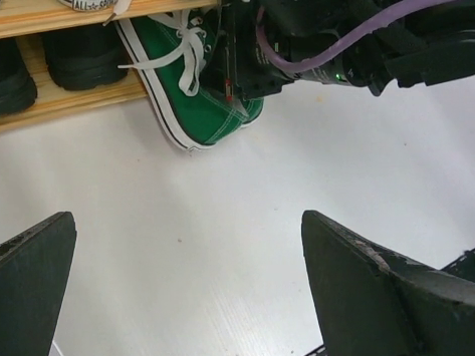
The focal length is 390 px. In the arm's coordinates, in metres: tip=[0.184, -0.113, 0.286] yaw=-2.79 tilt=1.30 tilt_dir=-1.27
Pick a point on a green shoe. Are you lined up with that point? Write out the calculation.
Green shoe: at (201, 98)
Going straight down, the gripper lands at: (142, 293)
Error right in the picture ≈ 0.050 m
Error up in the picture ≈ 0.191 m
Picture right, in the arm's axes = (cos(yaw), sin(yaw)) = (cos(-2.79), sin(-2.79)) = (-0.939, -0.344)
Picture up, in the arm's axes = (-sin(yaw), cos(yaw)) = (0.344, -0.939)
Move = error right × picture right + error up × picture up = 0.050 × (-0.939, -0.344) + 0.191 × (0.344, -0.939) = (0.019, -0.197) m
Target = tip + move = (0.184, -0.113) + (0.019, -0.197) = (0.203, -0.310) m
Distance to move = √(0.019² + (-0.197)²) = 0.198 m
Lined up (within 0.02 m)? 0.198 ≥ 0.02, so no
